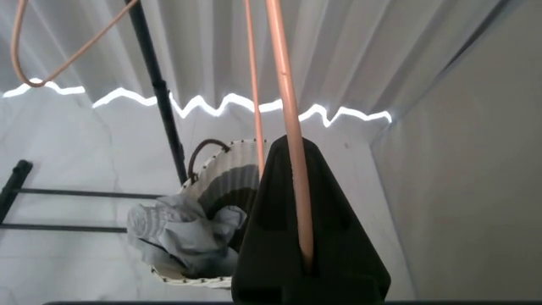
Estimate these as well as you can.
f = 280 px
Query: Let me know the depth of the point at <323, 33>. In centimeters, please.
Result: about 109.8 cm
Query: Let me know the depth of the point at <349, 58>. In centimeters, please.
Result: about 120.5 cm
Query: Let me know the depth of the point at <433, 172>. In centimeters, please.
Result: about 109.1 cm
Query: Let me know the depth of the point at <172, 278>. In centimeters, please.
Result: about 64.0 cm
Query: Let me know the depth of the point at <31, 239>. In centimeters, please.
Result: about 101.4 cm
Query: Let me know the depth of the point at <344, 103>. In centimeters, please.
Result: about 146.7 cm
